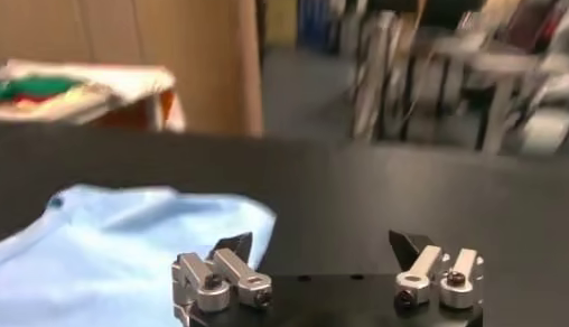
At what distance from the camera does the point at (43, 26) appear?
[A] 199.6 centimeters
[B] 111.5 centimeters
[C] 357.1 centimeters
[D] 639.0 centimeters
A
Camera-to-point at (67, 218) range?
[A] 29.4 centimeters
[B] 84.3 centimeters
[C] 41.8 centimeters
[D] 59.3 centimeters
C
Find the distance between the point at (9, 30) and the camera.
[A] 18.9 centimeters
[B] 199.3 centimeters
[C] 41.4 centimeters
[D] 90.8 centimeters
B
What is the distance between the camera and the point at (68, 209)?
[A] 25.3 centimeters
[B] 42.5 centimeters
B
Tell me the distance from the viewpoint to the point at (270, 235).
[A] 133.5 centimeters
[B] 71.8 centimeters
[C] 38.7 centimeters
C
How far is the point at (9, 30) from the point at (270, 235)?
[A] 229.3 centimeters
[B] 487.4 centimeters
A
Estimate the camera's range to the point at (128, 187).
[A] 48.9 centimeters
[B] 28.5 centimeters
A
